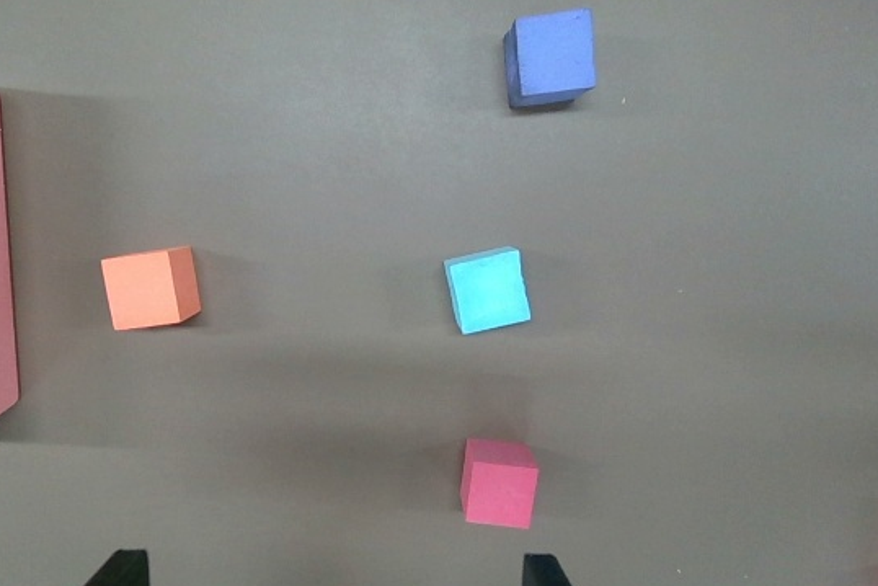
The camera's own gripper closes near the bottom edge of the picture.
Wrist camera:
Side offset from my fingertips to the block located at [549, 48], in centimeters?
Right by 14.1 centimeters.

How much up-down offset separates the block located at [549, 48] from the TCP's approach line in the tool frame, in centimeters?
Up by 24.9 centimeters.

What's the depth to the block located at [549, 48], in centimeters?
48.4 centimeters.

